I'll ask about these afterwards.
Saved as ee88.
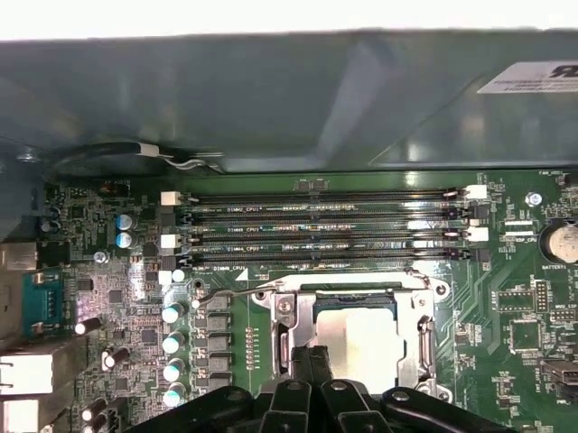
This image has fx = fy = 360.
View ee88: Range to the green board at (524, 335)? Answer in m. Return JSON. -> {"estimate_m": 0.189}
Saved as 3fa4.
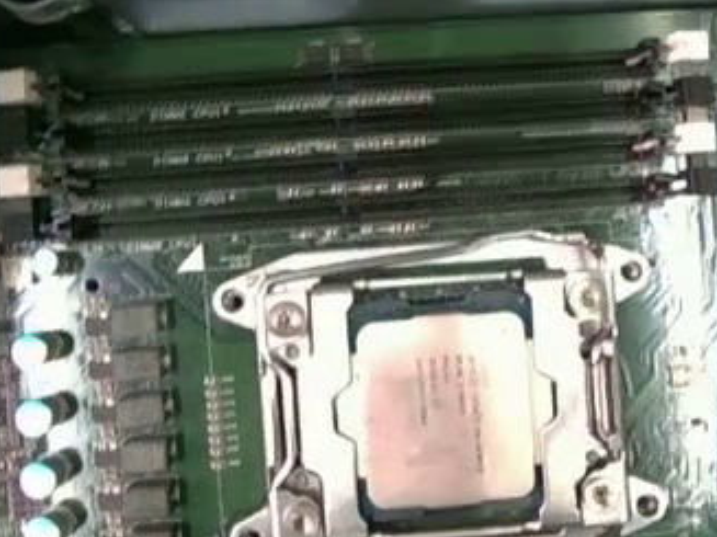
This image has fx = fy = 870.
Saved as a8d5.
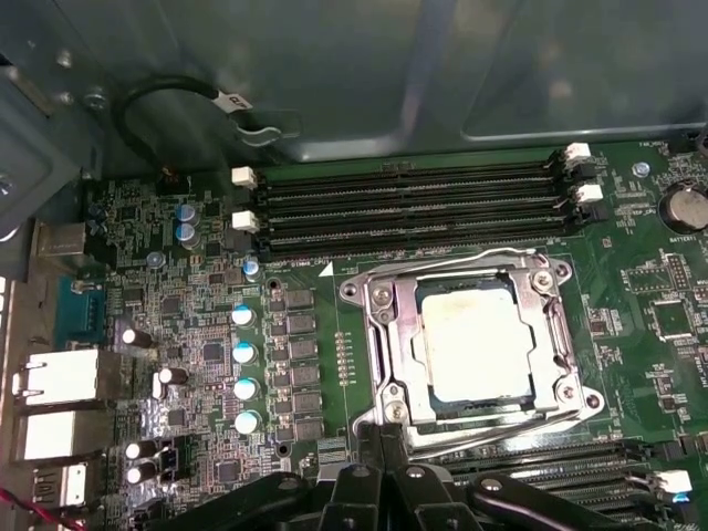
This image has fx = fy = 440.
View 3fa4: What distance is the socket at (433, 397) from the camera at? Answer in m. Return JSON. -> {"estimate_m": 0.199}
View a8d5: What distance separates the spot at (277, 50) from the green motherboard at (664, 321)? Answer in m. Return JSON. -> {"estimate_m": 0.194}
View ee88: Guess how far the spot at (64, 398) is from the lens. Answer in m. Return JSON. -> {"estimate_m": 0.176}
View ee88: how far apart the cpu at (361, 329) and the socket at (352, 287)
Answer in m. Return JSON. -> {"estimate_m": 0.021}
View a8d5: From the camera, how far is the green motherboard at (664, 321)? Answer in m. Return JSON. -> {"estimate_m": 0.191}
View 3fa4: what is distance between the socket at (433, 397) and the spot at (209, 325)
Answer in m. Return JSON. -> {"estimate_m": 0.055}
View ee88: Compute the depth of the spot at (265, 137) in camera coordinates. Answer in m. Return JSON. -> {"estimate_m": 0.133}
